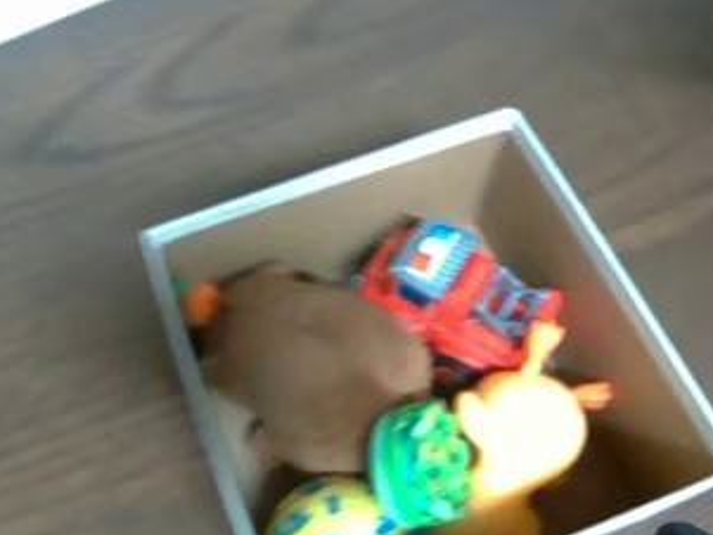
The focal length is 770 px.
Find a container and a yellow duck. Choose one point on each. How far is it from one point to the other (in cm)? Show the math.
Container: at (474, 173), depth ~ 39.6 cm
Yellow duck: at (522, 417), depth ~ 33.5 cm
Difference across the image ~ 11.6 cm
Depth difference = 39.6 - 33.5 = 6.1 cm
Distance = sqrt(difference across the image**2 + depth difference**2) = sqrt(11.6**2 + 6.1**2) = 13.1 cm
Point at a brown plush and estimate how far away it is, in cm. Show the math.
Position in the image: (316, 361)
Edge pixels: (221, 294), (371, 425)
Apparent size = sqrt((371 - 221)**2 + (425 - 294)**2) = 199 px
True size ~ 9.4 cm
Distance = focal length * true size / apparent size = 770 * 9.4 / 199 = 36.4 cm
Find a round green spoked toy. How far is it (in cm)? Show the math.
Position in the image: (422, 453)
Edge pixels: (411, 406), (431, 525)
Apparent size = sqrt((431 - 411)**2 + (525 - 406)**2) = 121 px
True size ~ 4.8 cm
Distance = focal length * true size / apparent size = 770 * 4.8 / 121 = 30.5 cm
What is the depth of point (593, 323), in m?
0.351
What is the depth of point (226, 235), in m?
0.366
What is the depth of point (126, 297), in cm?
44.7
